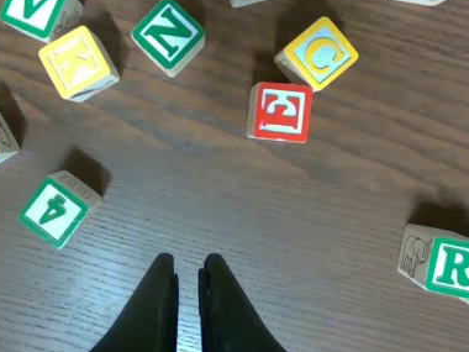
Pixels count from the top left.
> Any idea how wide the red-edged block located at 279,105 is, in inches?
1.2 inches
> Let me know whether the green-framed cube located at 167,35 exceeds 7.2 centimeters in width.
no
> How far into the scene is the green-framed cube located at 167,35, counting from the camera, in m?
0.213 meters
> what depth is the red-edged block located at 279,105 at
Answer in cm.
21.3 centimeters
